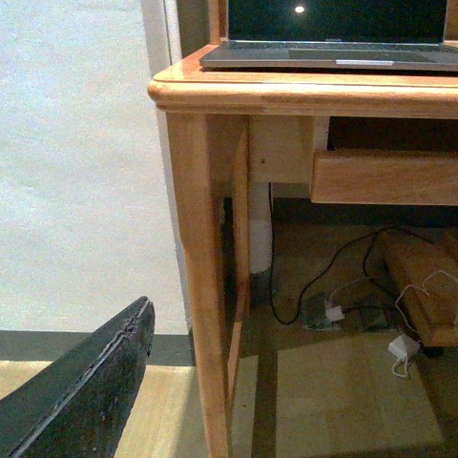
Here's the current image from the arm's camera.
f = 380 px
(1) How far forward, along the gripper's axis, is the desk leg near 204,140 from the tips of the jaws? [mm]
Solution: ~261 millimeters
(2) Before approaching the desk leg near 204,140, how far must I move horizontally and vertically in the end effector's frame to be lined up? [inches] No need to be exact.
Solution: 3 inches to the left, 1 inch down
